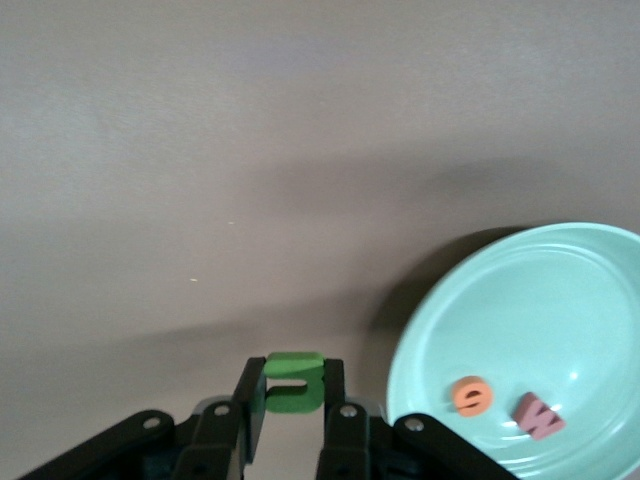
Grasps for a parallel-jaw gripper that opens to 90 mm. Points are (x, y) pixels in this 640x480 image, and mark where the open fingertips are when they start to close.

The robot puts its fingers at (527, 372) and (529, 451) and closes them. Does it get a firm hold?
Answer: No

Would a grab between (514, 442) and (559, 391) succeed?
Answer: Yes

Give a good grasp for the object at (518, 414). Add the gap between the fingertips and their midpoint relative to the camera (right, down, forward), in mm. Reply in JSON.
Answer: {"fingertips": [[509, 437], [557, 390]], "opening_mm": 46, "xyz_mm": [147, 120, 266]}

